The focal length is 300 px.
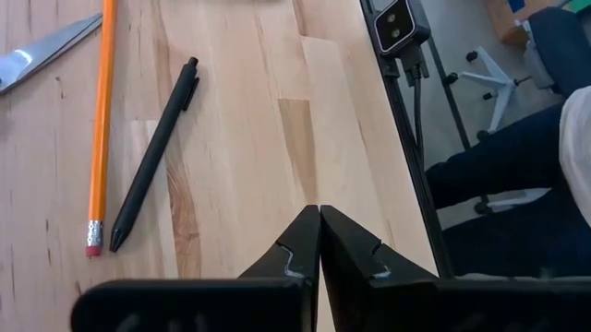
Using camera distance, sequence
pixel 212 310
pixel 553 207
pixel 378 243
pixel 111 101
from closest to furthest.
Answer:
pixel 212 310
pixel 378 243
pixel 111 101
pixel 553 207

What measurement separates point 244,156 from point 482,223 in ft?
2.527

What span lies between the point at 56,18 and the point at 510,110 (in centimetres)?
243.8

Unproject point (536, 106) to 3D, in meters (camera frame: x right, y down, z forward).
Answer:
(1.738, -0.452, 2.148)

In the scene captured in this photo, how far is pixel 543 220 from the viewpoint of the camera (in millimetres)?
638

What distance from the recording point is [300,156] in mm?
249

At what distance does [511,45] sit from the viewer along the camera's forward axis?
2438 mm

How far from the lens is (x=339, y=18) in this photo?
1.046 ft

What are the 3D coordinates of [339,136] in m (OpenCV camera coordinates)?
(0.038, -0.029, 0.274)

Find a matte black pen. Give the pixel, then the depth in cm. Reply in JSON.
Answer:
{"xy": [151, 158], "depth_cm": 19.2}

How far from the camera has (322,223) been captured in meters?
0.088

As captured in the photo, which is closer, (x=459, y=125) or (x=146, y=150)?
(x=146, y=150)

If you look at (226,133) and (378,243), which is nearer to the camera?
(378,243)

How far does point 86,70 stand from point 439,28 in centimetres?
230.4

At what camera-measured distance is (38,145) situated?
171mm

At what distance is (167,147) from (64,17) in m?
0.107

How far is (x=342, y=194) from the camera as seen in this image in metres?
0.259

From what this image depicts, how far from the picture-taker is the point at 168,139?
20.2cm
